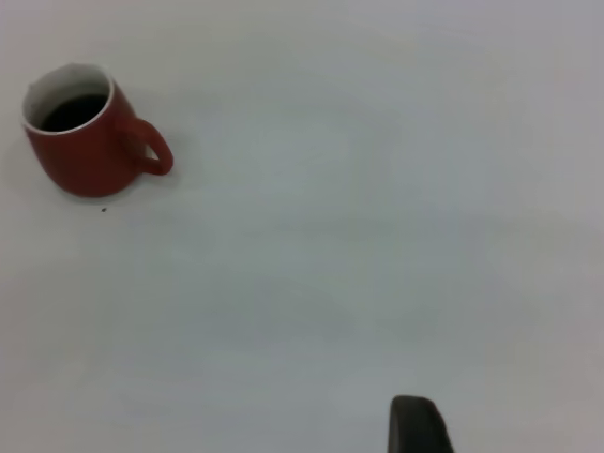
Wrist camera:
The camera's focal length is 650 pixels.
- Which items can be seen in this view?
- A mug, a pale surface, and part of a black object at the bottom edge are visible.
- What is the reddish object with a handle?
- It is a mug.
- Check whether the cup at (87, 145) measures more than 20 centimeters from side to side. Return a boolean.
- False
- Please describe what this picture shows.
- The picture shows a red mug with a white interior and dark contents on a pale, mostly empty surface, with part of a black object, probably the gripper, at the bottom edge.
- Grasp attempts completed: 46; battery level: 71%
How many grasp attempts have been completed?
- 46 grasp attempts
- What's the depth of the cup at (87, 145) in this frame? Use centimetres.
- It's 53.6 centimeters away.
